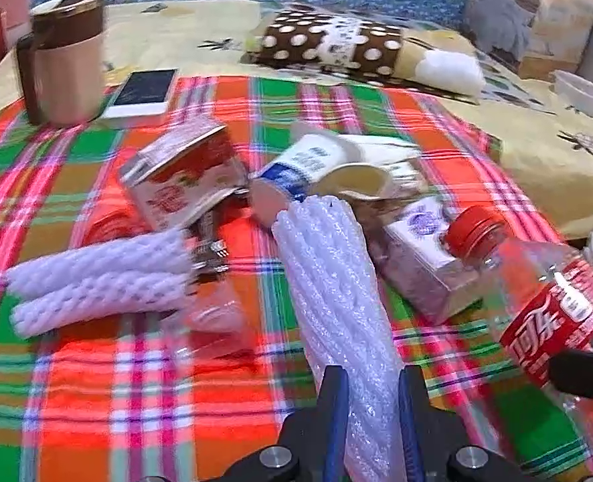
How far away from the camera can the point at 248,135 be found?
14.70 inches

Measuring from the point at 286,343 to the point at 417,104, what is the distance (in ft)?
1.272

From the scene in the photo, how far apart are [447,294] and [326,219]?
0.101 metres

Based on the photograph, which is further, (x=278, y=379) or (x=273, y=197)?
(x=273, y=197)

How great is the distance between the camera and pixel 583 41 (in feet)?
3.448

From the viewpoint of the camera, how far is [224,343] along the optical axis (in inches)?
7.92

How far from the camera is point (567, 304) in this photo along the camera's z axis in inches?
5.54

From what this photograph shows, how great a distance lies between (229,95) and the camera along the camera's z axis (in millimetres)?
437

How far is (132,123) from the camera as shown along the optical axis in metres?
0.378

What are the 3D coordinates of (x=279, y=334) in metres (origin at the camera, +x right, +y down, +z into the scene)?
(-0.010, 0.050, 0.219)

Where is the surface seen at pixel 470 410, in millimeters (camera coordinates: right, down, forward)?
(87, 88, 187)

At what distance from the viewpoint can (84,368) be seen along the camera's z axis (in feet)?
0.619

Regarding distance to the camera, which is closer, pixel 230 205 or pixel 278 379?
pixel 278 379

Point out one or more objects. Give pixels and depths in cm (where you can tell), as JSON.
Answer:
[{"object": "red carton", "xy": [184, 183], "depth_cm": 25.1}, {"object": "brown mug", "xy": [63, 66], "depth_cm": 33.9}, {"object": "phone", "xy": [144, 93], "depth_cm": 42.0}, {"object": "small clear wrapper", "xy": [214, 320]}, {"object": "long white foam net sleeve", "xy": [338, 331]}, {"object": "crumpled paper cup", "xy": [328, 180], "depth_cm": 23.9}]

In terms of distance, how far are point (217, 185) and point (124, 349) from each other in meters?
0.120

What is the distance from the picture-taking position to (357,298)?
132 mm

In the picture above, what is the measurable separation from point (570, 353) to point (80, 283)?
0.748 ft

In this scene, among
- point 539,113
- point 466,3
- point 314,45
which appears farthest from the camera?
point 466,3
